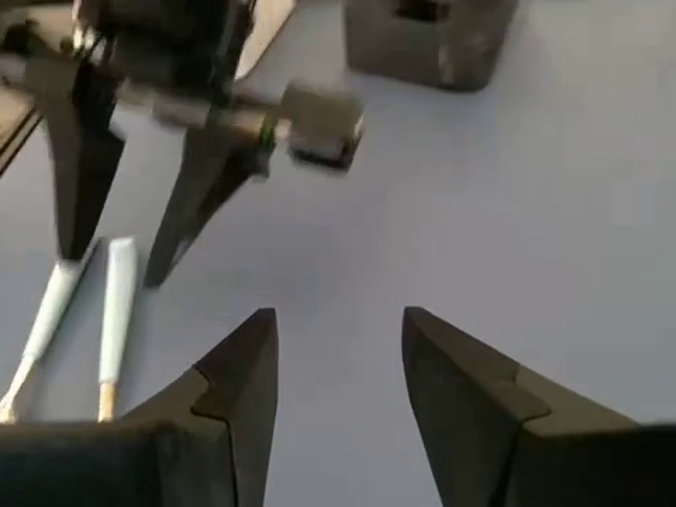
1. Depth of the spot at pixel (424, 462) from the viewer? Report lengths in meters. Roughly is fine.
0.19 meters
2. Distance of the spot at pixel (583, 51) from the lens? Report lengths in meters. Roughly is fine.
0.42 meters
3. Along the camera's depth axis, how much farther is the spot at pixel (337, 64) than the spot at pixel (321, 149)? Report lengths in meters. Roughly is fine.
0.23 meters
4. Distance of the spot at pixel (83, 186) from the lens? Report lengths in meters. Roughly is fine.
0.19 meters
5. How far does the camera sit from the spot at pixel (269, 142)? Report lengths in meters. Roughly is fine.
0.18 meters
6. Quick check: how far is the spot at pixel (269, 142) from the spot at pixel (583, 51)? Report lengths in meters. Roughly is fine.
0.36 meters
7. Can you tell how far the spot at pixel (23, 407) is from the camera? Report lengths in meters. Roughly is fine.
0.20 meters
8. Estimate, in the real 3D scene, the distance from the spot at pixel (321, 149) to the spot at pixel (83, 186). Report lengths in meters. Roughly is fine.
0.10 meters
